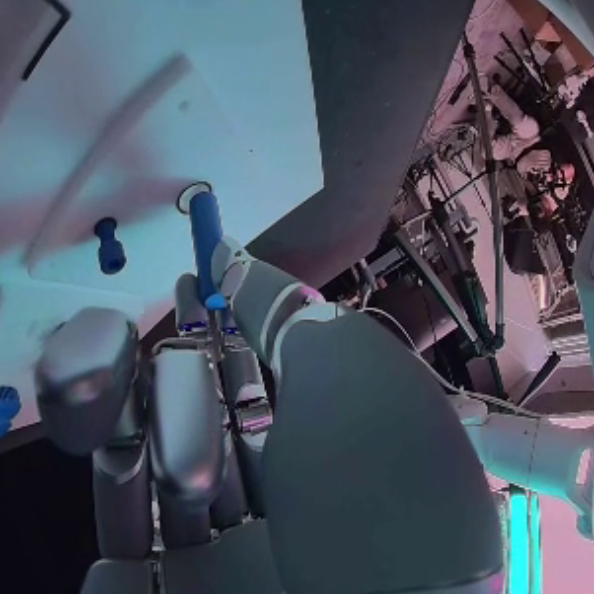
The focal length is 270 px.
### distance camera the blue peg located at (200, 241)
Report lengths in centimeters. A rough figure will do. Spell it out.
thirteen centimetres

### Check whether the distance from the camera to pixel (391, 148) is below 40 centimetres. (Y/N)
Y

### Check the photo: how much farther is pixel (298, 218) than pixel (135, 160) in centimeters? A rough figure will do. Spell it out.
seventeen centimetres

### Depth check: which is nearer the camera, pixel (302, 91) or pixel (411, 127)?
pixel (302, 91)

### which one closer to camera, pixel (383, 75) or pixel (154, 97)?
pixel (154, 97)

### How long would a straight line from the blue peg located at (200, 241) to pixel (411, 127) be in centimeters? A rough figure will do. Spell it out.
twenty-two centimetres

